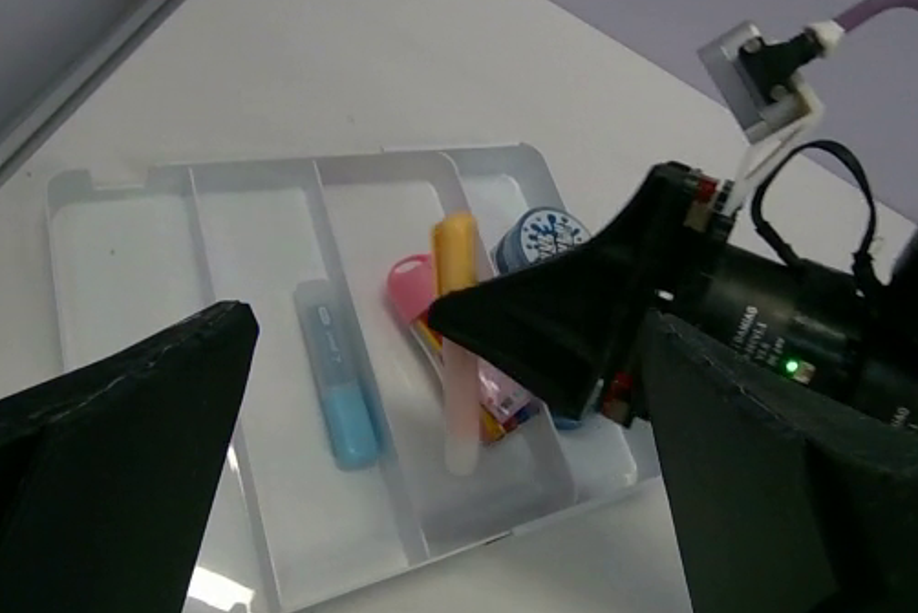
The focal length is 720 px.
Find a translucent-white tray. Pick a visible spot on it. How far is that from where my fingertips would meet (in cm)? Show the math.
Where the fingertips would meet: at (442, 323), depth ≈ 14.9 cm
Translucent-white tray: at (302, 533), depth ≈ 39.4 cm
Ahead = object depth - fingertip depth = 39.4 - 14.9 = 24.5 cm
Right of the fingertips ≈ -8.7 cm
Down from the fingertips ≈ 14.3 cm
Distance = sqrt(ahead^2 + right^2 + down^2) = sqrt(24.5^2 + (-8.7)^2 + 14.3^2) = 29.7 cm
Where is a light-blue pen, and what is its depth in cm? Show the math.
Pixel: (331, 359)
Edges: (308, 283), (362, 467)
Apparent size = sqrt((362 - 308)^2 + (467 - 283)^2) = 192 px
Real size ≈ 12.4 cm
Distance = focal length * real size / apparent size = 720 * 12.4 / 192 = 46.5 cm
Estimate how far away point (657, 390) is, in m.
0.14
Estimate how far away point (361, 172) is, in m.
0.51
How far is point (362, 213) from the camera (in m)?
0.51
